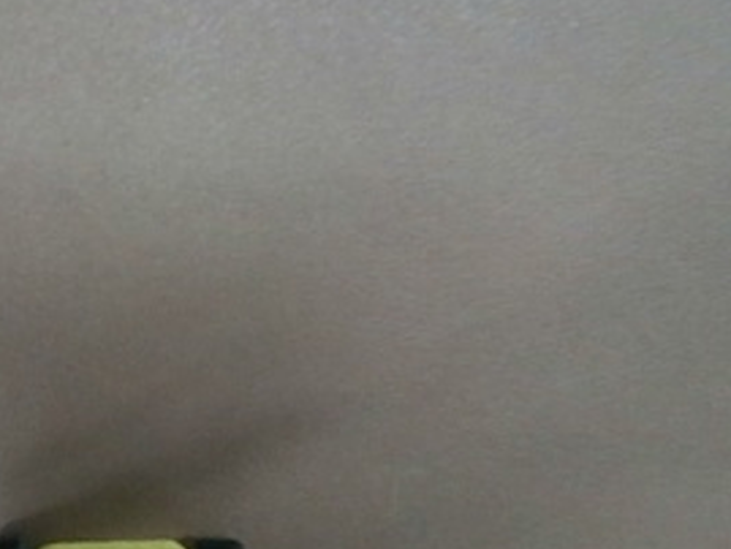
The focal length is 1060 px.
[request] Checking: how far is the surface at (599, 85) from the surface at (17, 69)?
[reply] 8.5 centimetres
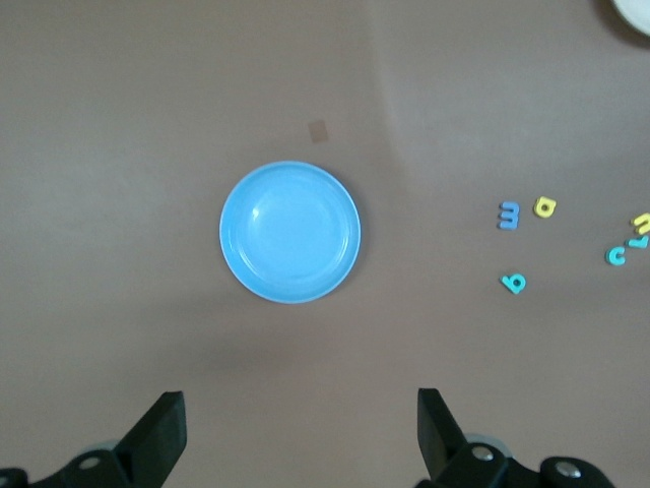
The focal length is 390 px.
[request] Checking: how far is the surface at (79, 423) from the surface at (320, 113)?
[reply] 61.1 centimetres
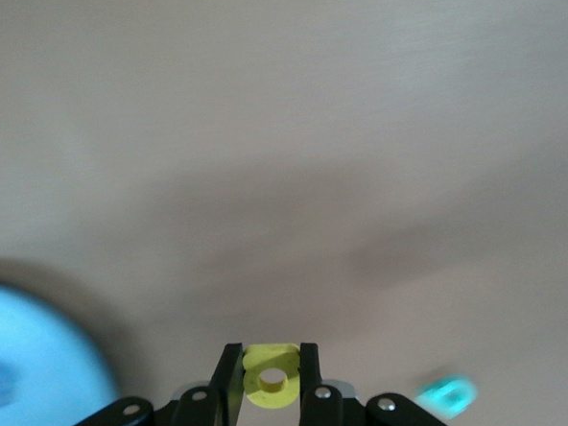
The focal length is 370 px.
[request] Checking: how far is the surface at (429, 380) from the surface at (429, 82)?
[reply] 19.9 centimetres
